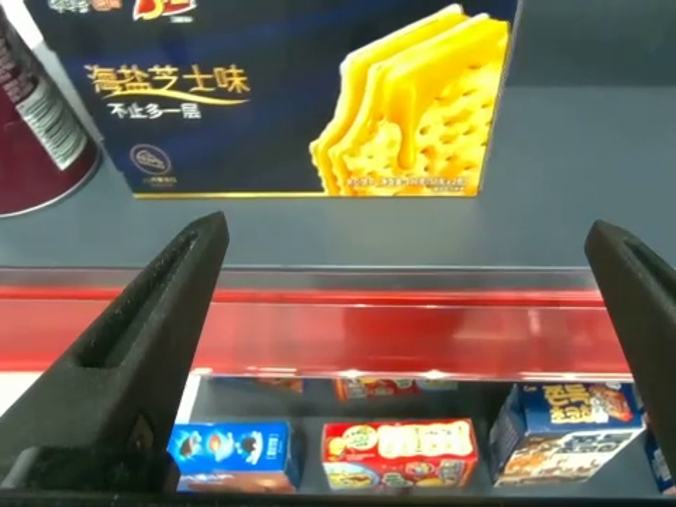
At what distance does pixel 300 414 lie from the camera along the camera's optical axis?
0.557m

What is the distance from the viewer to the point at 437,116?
7.04 inches

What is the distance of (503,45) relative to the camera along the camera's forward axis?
157 mm

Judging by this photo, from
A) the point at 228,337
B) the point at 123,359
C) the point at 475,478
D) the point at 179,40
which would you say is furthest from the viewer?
the point at 475,478

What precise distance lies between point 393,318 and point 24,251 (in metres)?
0.161

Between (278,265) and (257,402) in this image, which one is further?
(257,402)

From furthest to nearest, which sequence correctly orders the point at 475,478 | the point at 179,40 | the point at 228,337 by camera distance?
the point at 475,478, the point at 228,337, the point at 179,40

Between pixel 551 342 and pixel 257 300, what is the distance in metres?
0.122

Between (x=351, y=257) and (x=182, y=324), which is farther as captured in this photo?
(x=351, y=257)

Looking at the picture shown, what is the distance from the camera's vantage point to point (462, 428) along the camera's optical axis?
45.8cm

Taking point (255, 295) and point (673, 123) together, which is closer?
point (255, 295)

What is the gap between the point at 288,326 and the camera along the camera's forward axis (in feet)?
0.630

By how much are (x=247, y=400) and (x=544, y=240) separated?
1.534 ft

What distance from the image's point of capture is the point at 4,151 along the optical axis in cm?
20.3

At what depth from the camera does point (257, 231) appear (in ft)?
0.675

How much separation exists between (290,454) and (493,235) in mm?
355

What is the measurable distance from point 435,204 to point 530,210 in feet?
0.139

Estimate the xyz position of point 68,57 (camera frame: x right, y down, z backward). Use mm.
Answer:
(-96, -70, -172)

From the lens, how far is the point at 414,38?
15.7 cm

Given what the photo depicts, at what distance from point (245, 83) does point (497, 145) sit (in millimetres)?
128

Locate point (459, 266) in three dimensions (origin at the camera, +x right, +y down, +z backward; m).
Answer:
(0.050, 0.005, -0.186)

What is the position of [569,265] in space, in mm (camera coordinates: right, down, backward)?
(95, 5, -183)

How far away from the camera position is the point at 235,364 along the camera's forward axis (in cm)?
20.4
